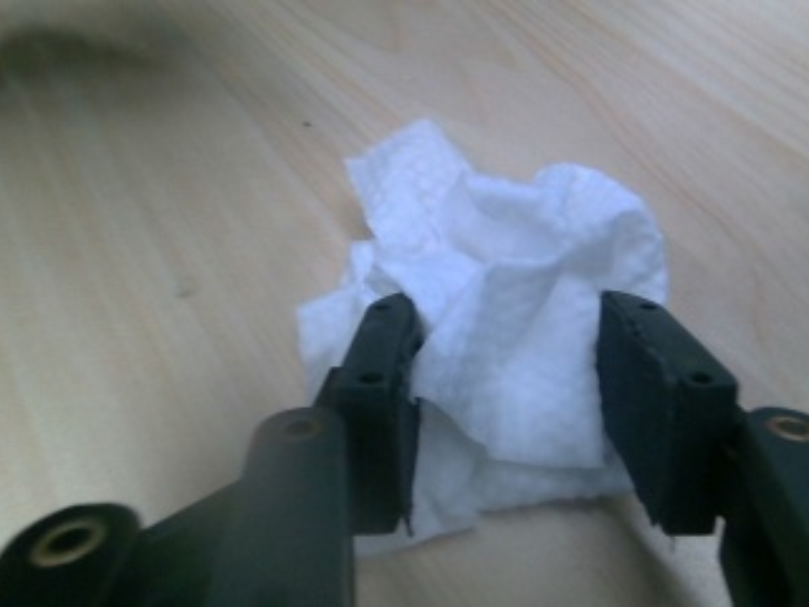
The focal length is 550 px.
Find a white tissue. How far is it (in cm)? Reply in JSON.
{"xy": [504, 251], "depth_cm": 10.1}
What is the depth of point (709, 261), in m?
0.126
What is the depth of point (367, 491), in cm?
7.0
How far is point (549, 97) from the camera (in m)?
0.153
